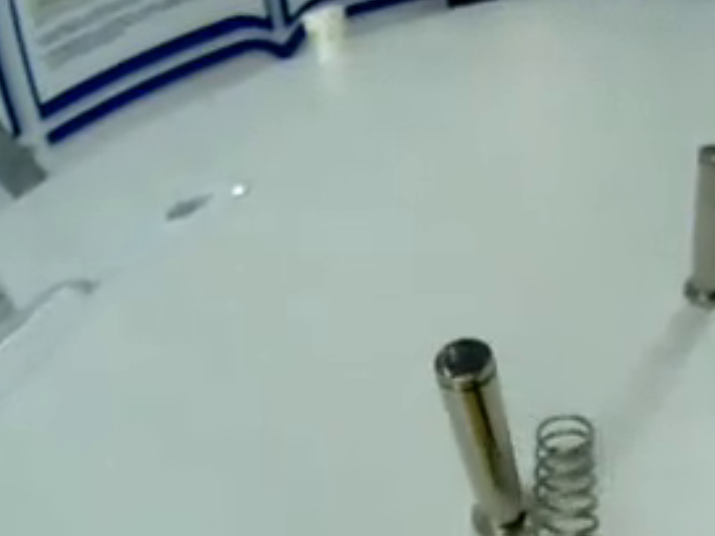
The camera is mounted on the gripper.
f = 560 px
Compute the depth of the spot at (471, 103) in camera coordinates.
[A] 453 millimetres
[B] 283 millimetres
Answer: A
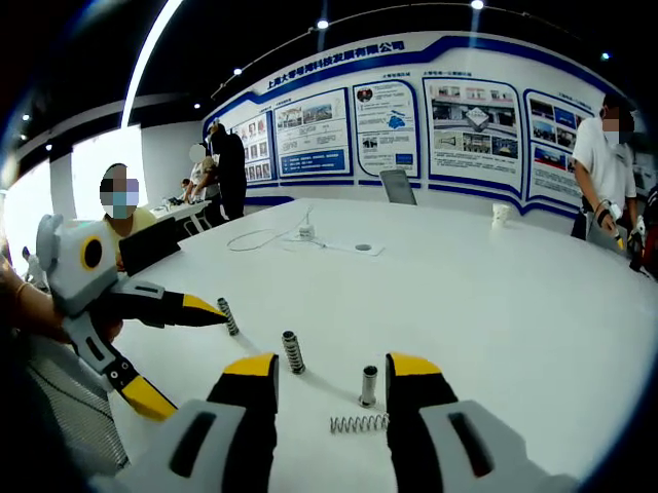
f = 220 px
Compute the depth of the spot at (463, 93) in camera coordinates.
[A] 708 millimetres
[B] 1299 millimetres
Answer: B
